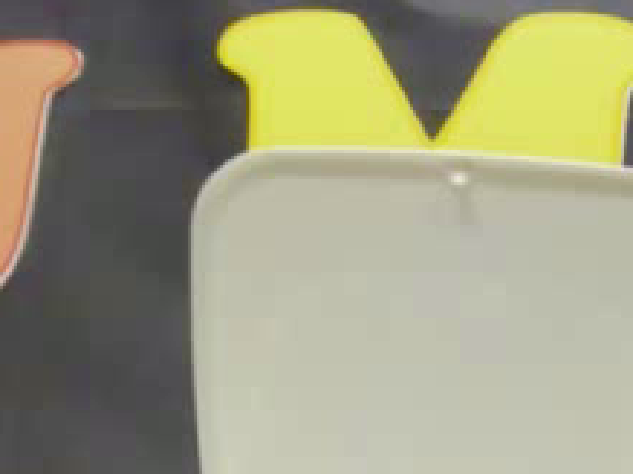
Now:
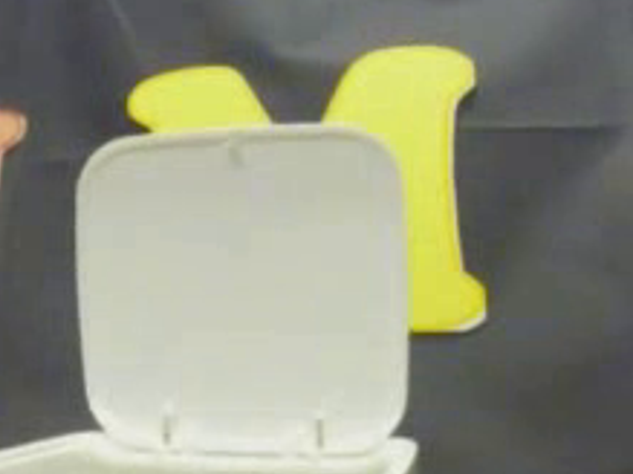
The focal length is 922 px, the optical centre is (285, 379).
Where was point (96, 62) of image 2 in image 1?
out of view
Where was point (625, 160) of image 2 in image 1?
out of view
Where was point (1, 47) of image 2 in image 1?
out of view
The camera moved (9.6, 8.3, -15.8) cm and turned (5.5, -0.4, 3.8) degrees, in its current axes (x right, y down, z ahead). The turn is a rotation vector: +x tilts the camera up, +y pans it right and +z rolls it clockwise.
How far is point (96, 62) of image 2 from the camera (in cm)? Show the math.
Same point in image 1: out of view, so can't triangulate
Estimated depth ≈ 94.4 cm
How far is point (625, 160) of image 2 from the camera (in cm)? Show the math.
Same point in image 1: out of view, so can't triangulate
Estimated depth ≈ 77.5 cm
